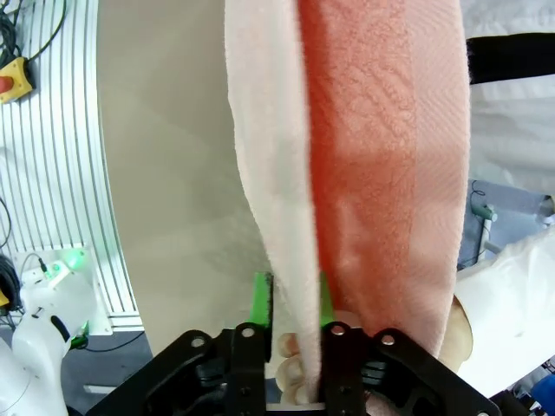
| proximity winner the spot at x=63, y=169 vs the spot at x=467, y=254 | the spot at x=63, y=169 |
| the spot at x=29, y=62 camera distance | 47 cm |
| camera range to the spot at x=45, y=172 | 55 cm |
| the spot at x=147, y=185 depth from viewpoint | 48 cm |
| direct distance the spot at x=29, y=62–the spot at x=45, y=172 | 26 cm |
